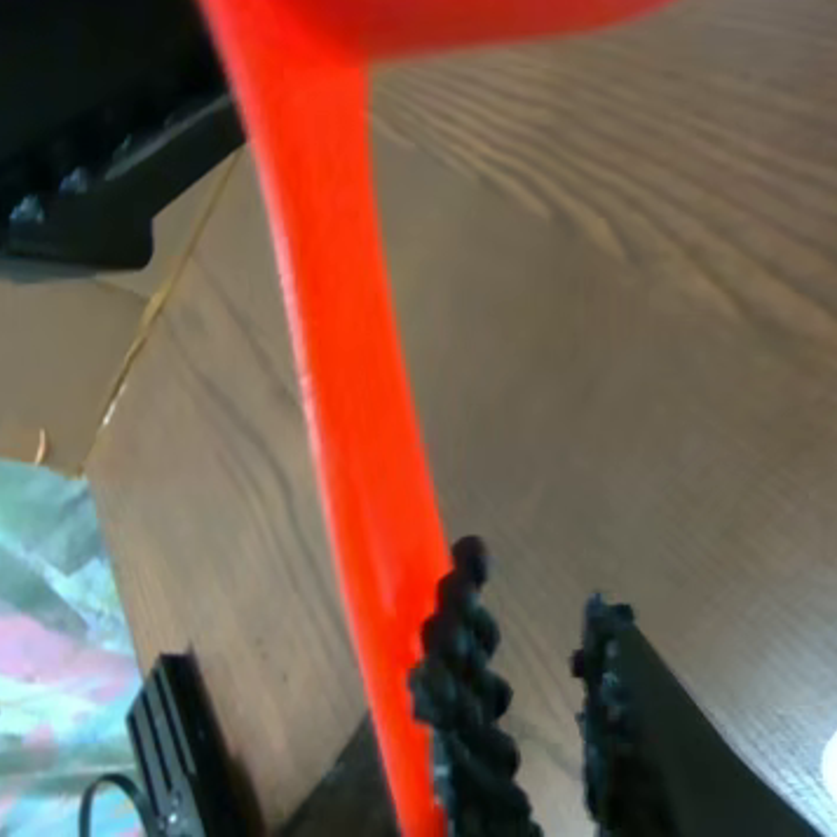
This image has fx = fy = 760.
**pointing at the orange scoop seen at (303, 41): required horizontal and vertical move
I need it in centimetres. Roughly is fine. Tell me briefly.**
That's 2 centimeters left and 7 centimeters up.

